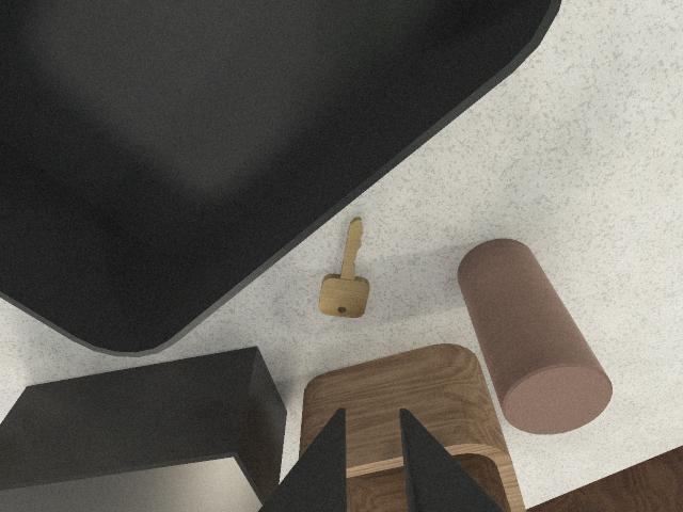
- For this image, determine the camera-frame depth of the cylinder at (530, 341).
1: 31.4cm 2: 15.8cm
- 2
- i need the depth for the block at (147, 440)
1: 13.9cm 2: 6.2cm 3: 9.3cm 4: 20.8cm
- 4
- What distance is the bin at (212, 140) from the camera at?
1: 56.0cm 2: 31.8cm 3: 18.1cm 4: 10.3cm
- 3
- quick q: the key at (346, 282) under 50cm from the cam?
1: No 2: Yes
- 2
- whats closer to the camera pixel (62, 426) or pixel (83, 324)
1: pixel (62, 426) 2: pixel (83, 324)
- 2
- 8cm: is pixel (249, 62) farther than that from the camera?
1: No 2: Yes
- 2
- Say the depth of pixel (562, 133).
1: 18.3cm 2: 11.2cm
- 1
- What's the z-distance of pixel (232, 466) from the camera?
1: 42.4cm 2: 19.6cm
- 2
